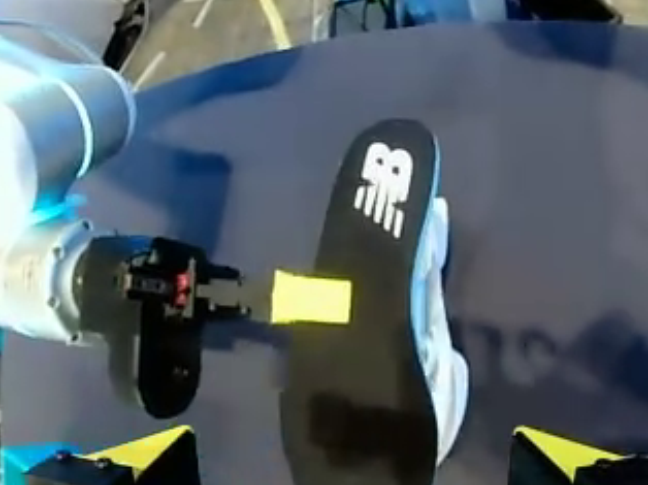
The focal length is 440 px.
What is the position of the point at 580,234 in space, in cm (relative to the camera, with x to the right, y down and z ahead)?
(26.0, -1.2, 38.9)

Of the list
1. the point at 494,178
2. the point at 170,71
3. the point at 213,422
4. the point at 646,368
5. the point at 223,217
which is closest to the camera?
the point at 646,368

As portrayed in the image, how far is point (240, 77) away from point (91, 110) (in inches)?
13.35

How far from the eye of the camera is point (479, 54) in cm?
48.3

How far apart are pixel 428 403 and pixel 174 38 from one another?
7.568 ft

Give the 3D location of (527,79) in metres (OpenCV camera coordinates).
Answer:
(0.235, -0.197, 0.450)

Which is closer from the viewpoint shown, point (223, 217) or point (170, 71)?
point (223, 217)

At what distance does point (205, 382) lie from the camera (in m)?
0.520

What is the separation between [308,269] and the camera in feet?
1.640

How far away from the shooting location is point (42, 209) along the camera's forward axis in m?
0.311

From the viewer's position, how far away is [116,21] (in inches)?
85.74

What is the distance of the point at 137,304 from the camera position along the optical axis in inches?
9.05

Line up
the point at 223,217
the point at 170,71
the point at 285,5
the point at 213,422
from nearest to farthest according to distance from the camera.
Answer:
the point at 213,422 < the point at 223,217 < the point at 285,5 < the point at 170,71

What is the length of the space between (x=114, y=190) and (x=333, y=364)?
609 mm

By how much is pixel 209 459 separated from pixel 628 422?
48.5 centimetres

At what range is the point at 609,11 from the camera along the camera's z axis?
81.5 centimetres

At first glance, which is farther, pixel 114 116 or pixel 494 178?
pixel 494 178

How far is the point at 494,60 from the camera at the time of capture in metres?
0.473

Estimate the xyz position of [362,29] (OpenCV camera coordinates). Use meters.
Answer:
(0.105, -0.641, 1.201)

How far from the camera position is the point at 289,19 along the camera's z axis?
1.704 meters

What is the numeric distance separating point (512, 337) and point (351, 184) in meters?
0.254

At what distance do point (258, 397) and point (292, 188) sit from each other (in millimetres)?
254

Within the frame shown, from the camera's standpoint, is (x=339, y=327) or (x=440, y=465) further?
(x=440, y=465)
